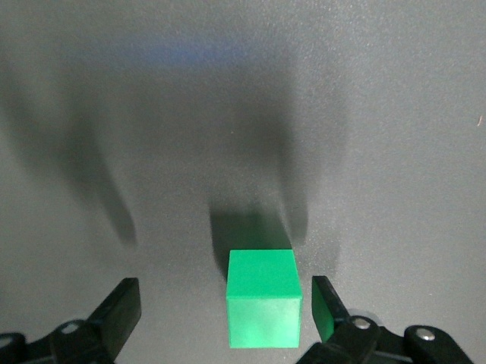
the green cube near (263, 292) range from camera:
13.4 centimetres
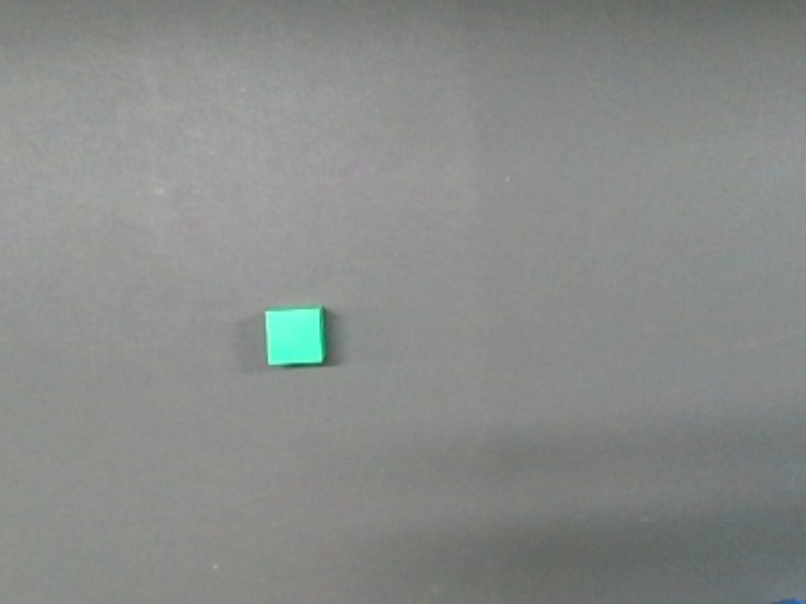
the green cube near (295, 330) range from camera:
53.7 centimetres
